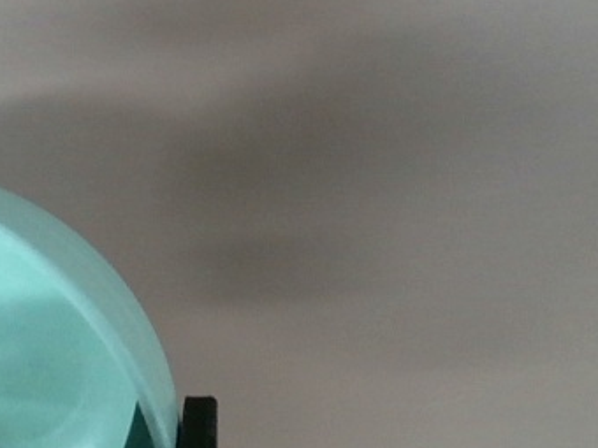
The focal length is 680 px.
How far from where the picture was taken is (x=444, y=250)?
10.63 inches

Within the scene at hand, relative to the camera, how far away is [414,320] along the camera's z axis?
283mm

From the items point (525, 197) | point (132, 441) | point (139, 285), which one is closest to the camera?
point (132, 441)

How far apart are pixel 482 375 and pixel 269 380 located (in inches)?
3.47

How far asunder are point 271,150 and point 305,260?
0.154 feet

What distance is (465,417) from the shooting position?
301 mm

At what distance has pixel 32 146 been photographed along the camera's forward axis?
0.864ft

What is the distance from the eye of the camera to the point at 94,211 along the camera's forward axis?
10.78 inches

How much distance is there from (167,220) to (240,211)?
0.030m

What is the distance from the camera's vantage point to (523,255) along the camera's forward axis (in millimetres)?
271

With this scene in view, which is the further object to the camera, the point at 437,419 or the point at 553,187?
the point at 437,419

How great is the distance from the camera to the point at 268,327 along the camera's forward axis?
28.9 cm

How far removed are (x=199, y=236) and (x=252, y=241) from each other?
0.071ft

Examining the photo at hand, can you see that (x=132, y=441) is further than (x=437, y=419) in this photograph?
No

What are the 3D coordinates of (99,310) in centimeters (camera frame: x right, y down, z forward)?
(-4.1, 1.8, 13.6)

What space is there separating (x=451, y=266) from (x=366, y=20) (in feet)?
0.329

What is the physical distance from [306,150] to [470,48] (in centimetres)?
6.8

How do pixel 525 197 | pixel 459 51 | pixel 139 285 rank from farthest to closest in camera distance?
pixel 139 285, pixel 525 197, pixel 459 51

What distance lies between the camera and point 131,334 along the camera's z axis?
0.145 metres

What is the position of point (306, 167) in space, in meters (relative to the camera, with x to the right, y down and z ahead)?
(0.002, -0.022, 0.261)

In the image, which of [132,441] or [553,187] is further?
[553,187]

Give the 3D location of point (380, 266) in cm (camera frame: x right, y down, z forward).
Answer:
(3.1, 1.6, 27.4)

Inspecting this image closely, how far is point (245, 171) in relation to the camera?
26.3 cm
